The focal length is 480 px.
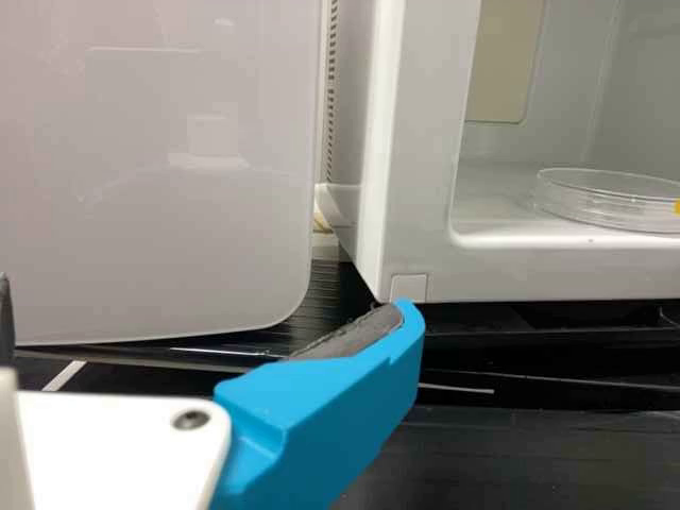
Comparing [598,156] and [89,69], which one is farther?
[598,156]

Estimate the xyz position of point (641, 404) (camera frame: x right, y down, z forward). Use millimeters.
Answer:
(154, 77, 245)

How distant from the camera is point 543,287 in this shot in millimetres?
242

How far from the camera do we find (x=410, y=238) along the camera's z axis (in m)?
0.22

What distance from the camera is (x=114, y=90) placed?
211mm

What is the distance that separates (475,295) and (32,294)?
223 mm

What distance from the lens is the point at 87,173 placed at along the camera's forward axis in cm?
22.4

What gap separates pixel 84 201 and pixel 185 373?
10.5 centimetres

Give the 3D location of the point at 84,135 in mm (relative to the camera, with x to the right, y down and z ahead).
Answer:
(-115, -53, 217)

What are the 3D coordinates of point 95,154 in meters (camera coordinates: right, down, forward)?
(-0.112, -0.046, 0.221)

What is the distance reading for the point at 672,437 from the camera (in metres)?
0.22

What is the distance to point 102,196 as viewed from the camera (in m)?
0.23

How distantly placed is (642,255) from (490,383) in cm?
9.9

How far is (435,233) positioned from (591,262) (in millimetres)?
83

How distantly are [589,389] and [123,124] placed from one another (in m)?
0.26

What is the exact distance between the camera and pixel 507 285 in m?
0.24

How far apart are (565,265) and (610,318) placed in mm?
56

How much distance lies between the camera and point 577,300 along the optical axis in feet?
0.81

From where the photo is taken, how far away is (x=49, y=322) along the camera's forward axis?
0.25 metres
